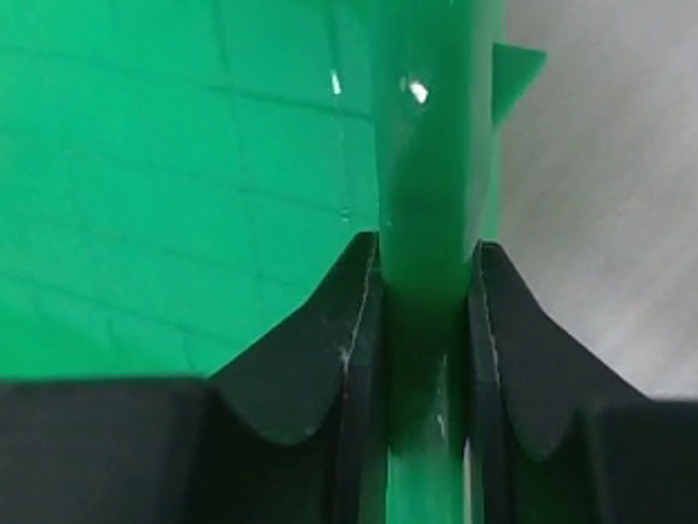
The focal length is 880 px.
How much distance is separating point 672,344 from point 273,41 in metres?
0.20

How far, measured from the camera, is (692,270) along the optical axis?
296 millimetres

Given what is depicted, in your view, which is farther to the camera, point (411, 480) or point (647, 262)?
point (647, 262)

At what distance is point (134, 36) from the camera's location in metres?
0.18

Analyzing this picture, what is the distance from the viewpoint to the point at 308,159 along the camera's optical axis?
181mm

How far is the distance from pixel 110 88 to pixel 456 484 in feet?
0.38

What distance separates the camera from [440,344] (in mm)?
121

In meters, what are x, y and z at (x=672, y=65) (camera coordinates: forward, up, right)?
(0.280, 0.066, 0.109)

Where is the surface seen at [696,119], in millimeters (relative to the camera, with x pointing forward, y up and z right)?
(282, 48, 118)

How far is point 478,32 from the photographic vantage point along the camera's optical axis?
0.10 meters

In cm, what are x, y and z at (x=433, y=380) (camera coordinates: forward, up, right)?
(12.4, -1.6, 1.2)

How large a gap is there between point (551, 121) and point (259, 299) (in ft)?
0.46

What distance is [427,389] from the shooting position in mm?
125

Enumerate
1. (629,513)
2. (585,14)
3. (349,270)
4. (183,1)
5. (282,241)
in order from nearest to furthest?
(629,513)
(349,270)
(183,1)
(282,241)
(585,14)

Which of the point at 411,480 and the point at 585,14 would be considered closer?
the point at 411,480

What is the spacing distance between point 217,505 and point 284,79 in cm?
13.6

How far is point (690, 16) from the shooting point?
274 mm

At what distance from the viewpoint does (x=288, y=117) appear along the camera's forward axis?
0.581ft

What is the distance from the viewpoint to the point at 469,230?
0.12 m

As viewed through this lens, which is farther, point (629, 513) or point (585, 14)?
point (585, 14)

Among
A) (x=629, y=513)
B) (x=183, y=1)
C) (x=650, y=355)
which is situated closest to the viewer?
(x=629, y=513)
